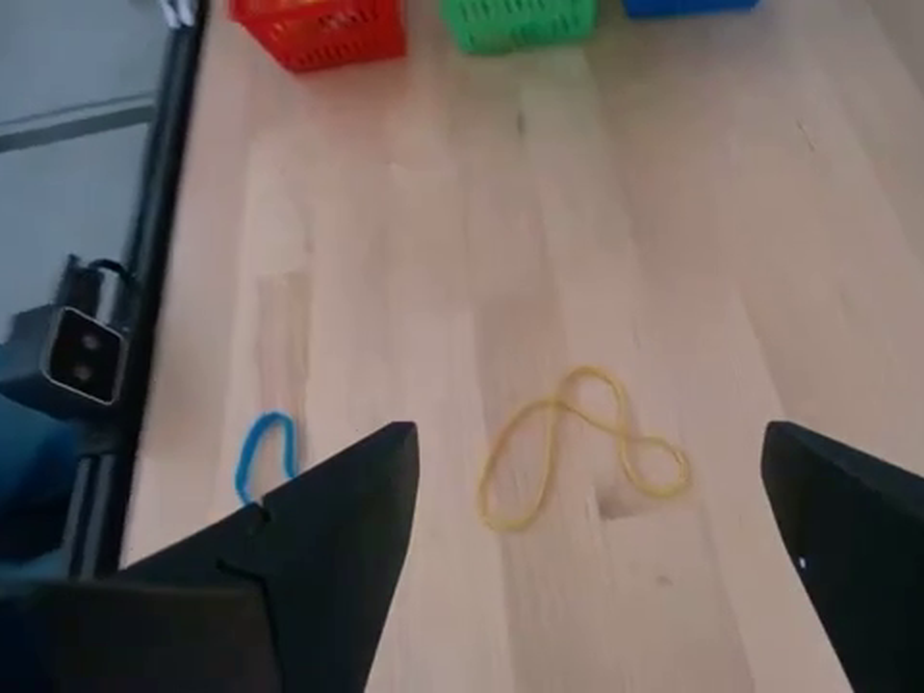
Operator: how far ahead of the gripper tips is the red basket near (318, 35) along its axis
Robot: Along the gripper's pointing direction, the red basket near (318, 35) lies ahead of the fingertips by 37 cm.
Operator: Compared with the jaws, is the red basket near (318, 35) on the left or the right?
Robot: Compared with the jaws, the red basket near (318, 35) is off to the left.
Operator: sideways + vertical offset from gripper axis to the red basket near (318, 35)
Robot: To line the gripper up with the red basket near (318, 35) in its own frame, it should move 16 cm left and 10 cm up.
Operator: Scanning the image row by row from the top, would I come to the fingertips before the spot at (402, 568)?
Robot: Yes.
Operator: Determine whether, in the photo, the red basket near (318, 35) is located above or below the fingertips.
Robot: In the photo, the red basket near (318, 35) is above the fingertips.
